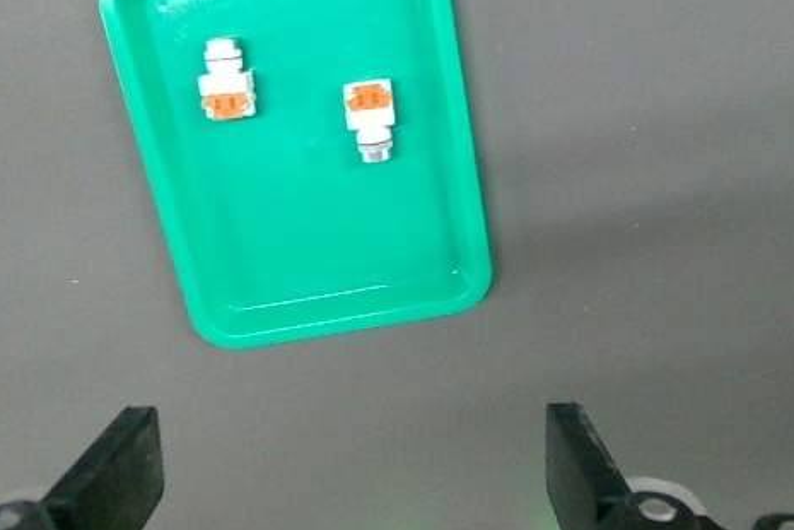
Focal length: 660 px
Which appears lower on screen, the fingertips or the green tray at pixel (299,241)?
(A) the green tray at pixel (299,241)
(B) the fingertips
(B)
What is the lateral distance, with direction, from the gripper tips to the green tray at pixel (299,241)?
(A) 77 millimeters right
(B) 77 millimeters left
(B)
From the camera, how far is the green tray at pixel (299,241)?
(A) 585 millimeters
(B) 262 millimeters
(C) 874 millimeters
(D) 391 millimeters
(A)
